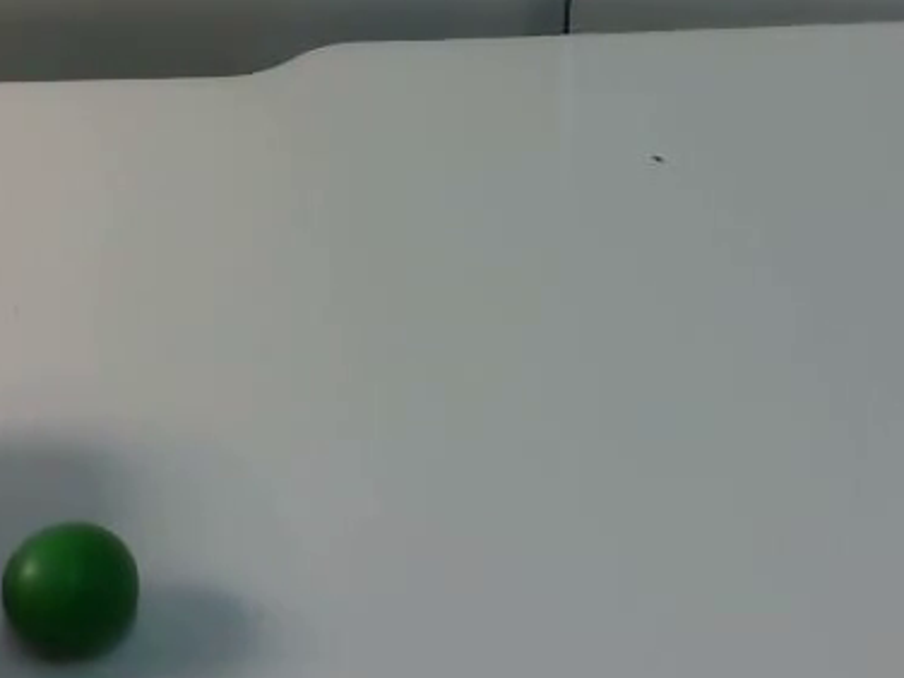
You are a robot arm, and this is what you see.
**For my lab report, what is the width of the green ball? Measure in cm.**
4.3 centimeters

